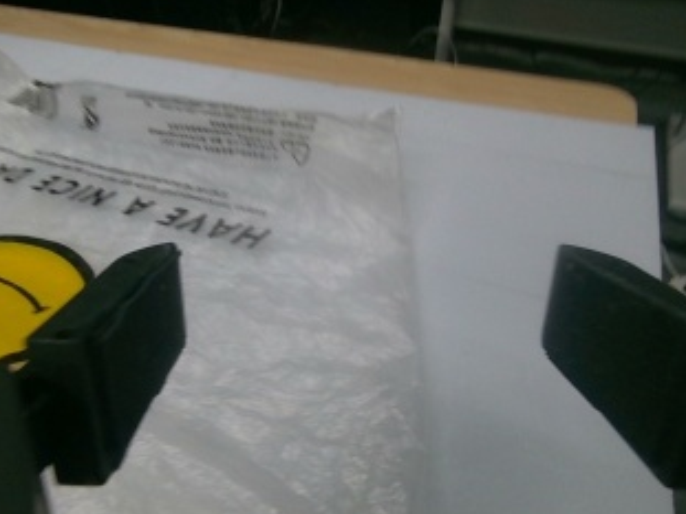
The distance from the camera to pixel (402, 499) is 14.5 centimeters.
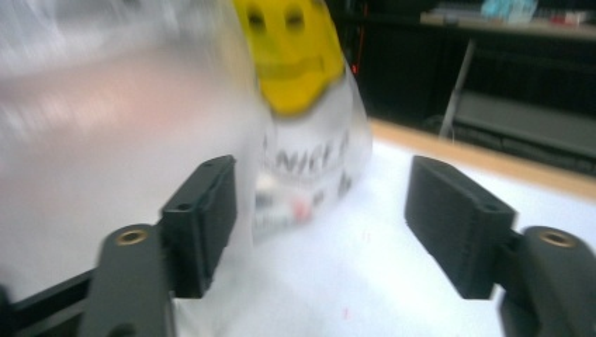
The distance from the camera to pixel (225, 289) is 22.7 centimeters.
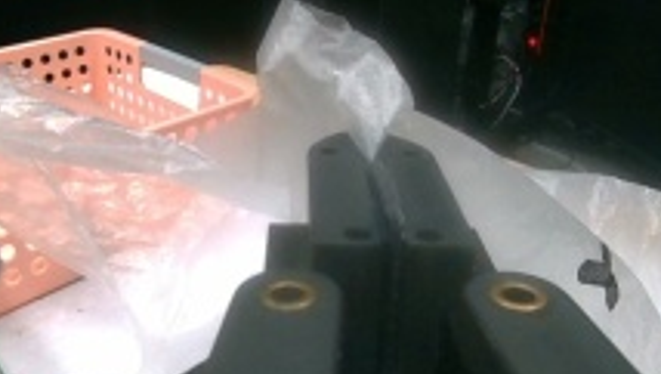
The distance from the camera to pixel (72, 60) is 54.6 centimeters.
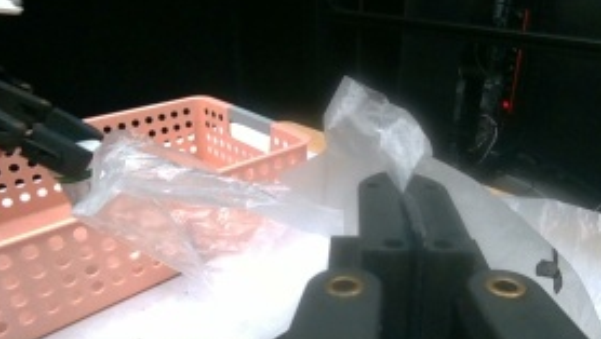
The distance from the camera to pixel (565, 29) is 183.5 centimeters.
